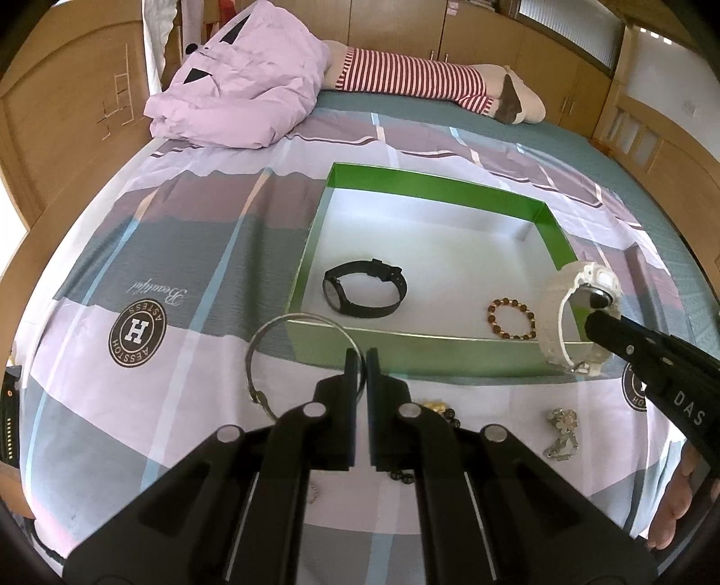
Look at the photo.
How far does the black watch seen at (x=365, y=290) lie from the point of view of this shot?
Looks like 10.9 in.
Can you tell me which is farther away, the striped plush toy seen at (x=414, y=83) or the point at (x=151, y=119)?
Looks like the striped plush toy seen at (x=414, y=83).
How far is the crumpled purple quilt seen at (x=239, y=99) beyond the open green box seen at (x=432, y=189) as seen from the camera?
It's 4.9 in deeper.
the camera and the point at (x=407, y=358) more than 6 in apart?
yep
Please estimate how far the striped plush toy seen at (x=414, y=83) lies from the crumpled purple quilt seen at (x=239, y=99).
Around 24.8 in, point to point.
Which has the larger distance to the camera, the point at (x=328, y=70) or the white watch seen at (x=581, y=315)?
The point at (x=328, y=70) sits farther back.
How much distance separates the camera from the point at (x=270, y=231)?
The depth is 12.6 in.
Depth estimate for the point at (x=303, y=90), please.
The point at (x=303, y=90) sits about 20.2 in away.
